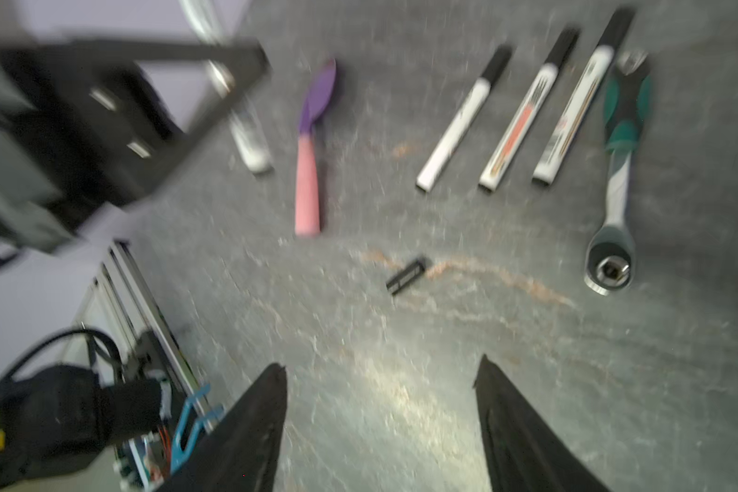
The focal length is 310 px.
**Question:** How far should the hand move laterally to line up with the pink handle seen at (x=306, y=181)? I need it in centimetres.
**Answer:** Left: 7.9cm

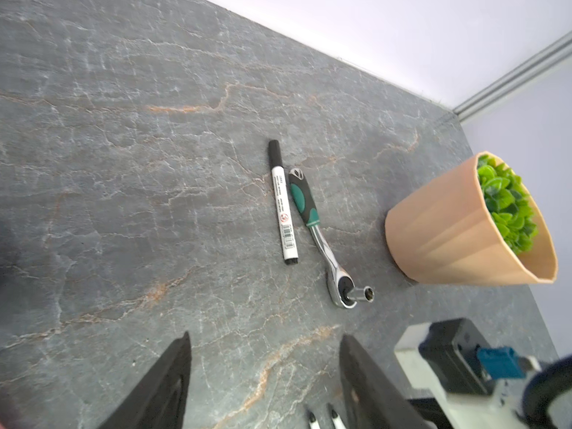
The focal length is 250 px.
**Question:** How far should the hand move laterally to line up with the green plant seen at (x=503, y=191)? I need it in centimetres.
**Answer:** Right: 24.8cm

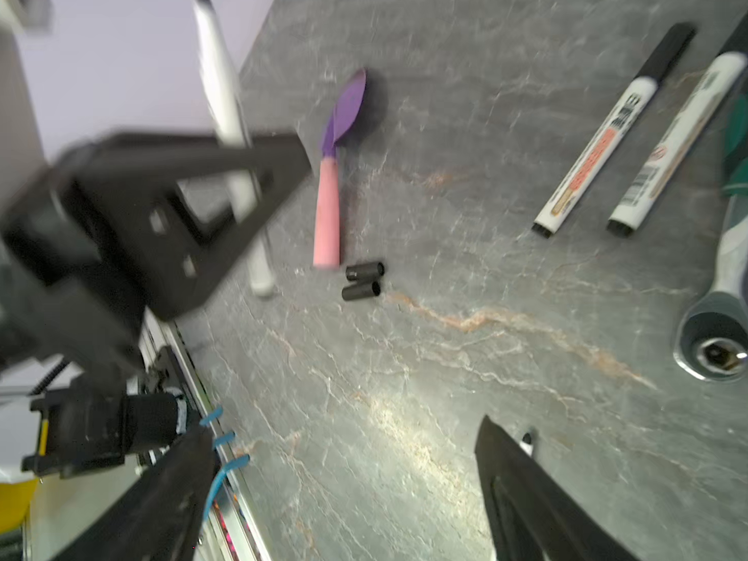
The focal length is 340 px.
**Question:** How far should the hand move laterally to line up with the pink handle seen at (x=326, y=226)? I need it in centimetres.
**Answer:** Left: 1.6cm

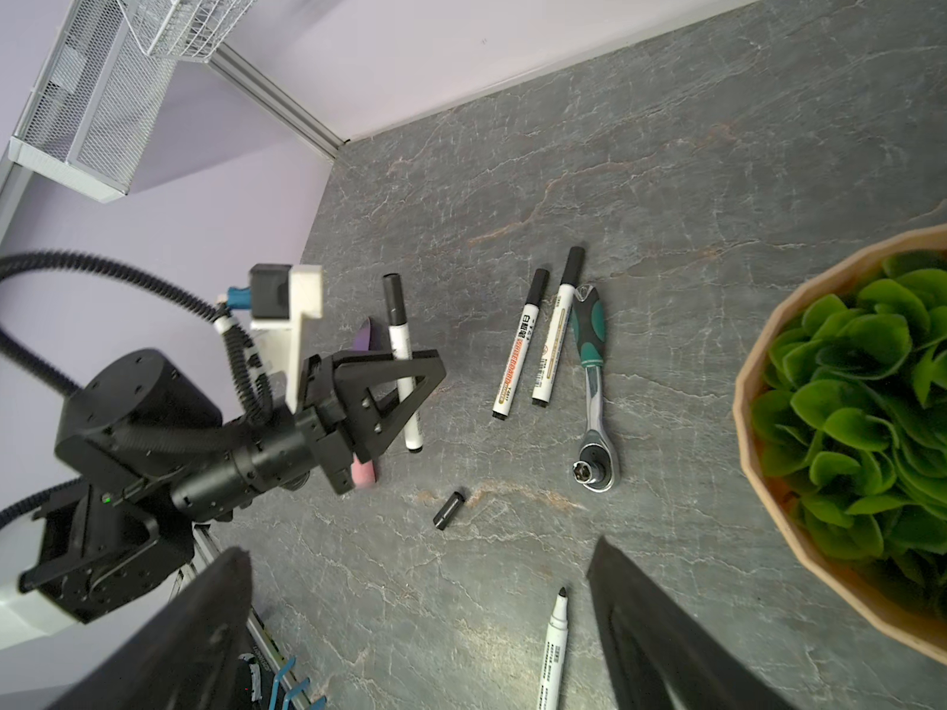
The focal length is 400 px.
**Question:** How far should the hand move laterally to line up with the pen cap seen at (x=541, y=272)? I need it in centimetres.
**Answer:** Right: 11.4cm

